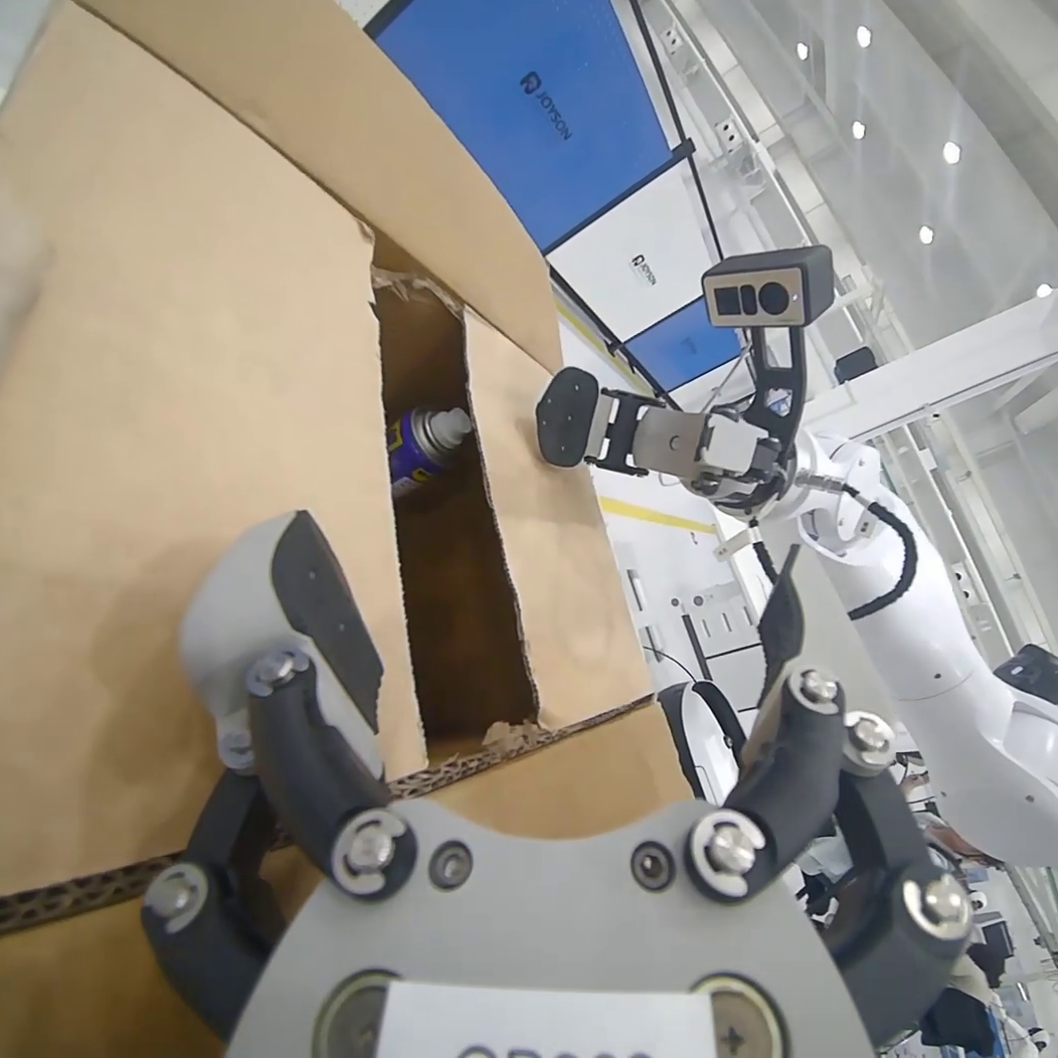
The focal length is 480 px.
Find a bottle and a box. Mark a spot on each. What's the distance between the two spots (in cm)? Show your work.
Bottle: pixel (423, 439), depth ≈ 29.0 cm
Box: pixel (191, 218), depth ≈ 14.0 cm
Gap across the image ≈ 5.4 cm
Depth gap = 29.0 - 14.0 = 15.0 cm
Distance = √(gap across the image² + depth gap²) = √(5.4² + 15.0²) = 15.9 cm
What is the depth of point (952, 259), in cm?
615.1
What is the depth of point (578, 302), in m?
3.583
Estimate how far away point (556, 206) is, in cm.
271.4
